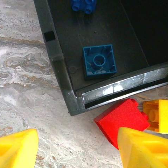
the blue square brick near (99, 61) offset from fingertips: 2.6cm right, 2.7cm up and 8.5cm forward
